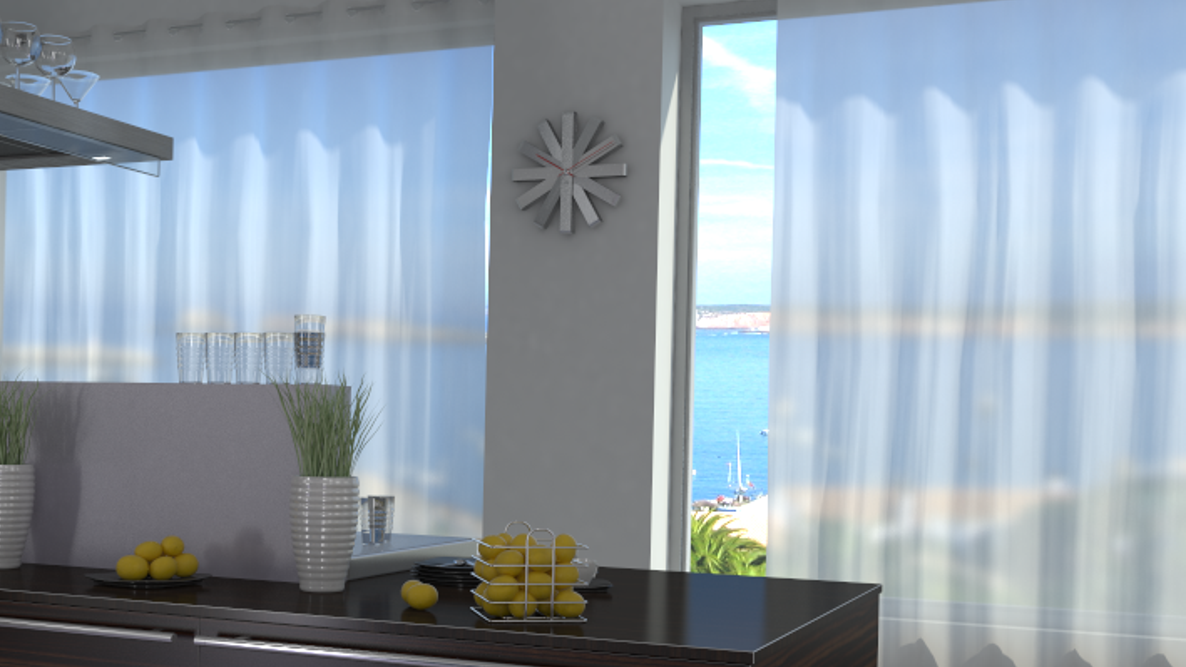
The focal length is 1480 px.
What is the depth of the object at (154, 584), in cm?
324.3
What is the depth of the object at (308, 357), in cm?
338.8
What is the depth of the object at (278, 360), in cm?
342.0
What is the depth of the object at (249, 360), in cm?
345.3
